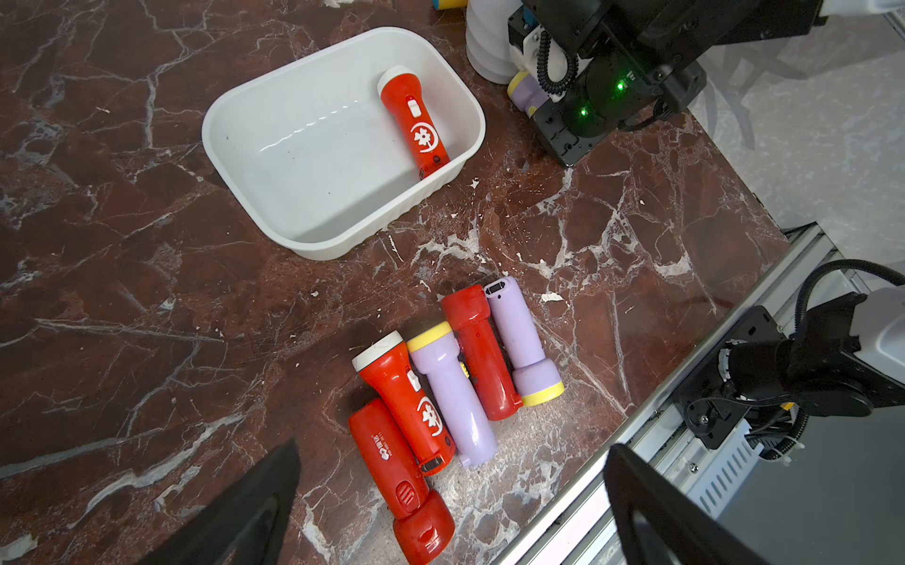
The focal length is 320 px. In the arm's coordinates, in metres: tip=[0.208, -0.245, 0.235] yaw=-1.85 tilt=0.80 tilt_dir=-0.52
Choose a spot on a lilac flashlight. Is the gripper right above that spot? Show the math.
Lilac flashlight: at (535, 375)
Spot straight below the gripper: (397, 413)
Offset right in the picture ≈ 0.129 m
Offset up in the picture ≈ 0.030 m
Picture right, in the arm's axes = (cos(yaw), sin(yaw)) = (cos(-1.85), sin(-1.85)) = (-0.276, -0.961)
Picture up, in the arm's axes = (-sin(yaw), cos(yaw)) = (0.961, -0.276)
Move = offset right * picture right + offset up * picture up = 0.129 * (-0.276, -0.961) + 0.030 * (0.961, -0.276) = (-0.007, -0.132) m
New position = tip + move = (0.208, -0.245) + (-0.007, -0.132) = (0.201, -0.377) m
Length of the move = sqrt((-0.007)^2 + (-0.132)^2) = 0.132 m
Lined up (within 0.02 m)? 0.132 >= 0.02, so no
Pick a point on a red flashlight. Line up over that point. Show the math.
Red flashlight: at (466, 307)
Spot straight below the gripper: (397, 413)
Offset right in the picture ≈ 0.062 m
Offset up in the picture ≈ 0.089 m
Picture right, in the arm's axes = (cos(yaw), sin(yaw)) = (cos(-1.85), sin(-1.85)) = (-0.276, -0.961)
Picture up, in the arm's axes = (-sin(yaw), cos(yaw)) = (0.961, -0.276)
Move = offset right * picture right + offset up * picture up = 0.062 * (-0.276, -0.961) + 0.089 * (0.961, -0.276) = (0.068, -0.084) m
New position = tip + move = (0.208, -0.245) + (0.068, -0.084) = (0.276, -0.329) m
Length of the move = sqrt(0.068^2 + (-0.084)^2) = 0.108 m
Lined up to begin with (within 0.02 m)? 0.108 >= 0.02, so no
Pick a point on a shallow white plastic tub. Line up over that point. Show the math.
Shallow white plastic tub: at (306, 149)
Spot straight below the gripper: (397, 413)
Offset right in the picture ≈ -0.108 m
Offset up in the picture ≈ 0.253 m
Picture right, in the arm's axes = (cos(yaw), sin(yaw)) = (cos(-1.85), sin(-1.85)) = (-0.276, -0.961)
Picture up, in the arm's axes = (-sin(yaw), cos(yaw)) = (0.961, -0.276)
Move = offset right * picture right + offset up * picture up = -0.108 * (-0.276, -0.961) + 0.253 * (0.961, -0.276) = (0.273, 0.034) m
New position = tip + move = (0.208, -0.245) + (0.273, 0.034) = (0.481, -0.211) m
Length of the move = sqrt(0.273^2 + 0.034^2) = 0.275 m
Lined up to begin with (within 0.02 m)? 0.275 >= 0.02, so no
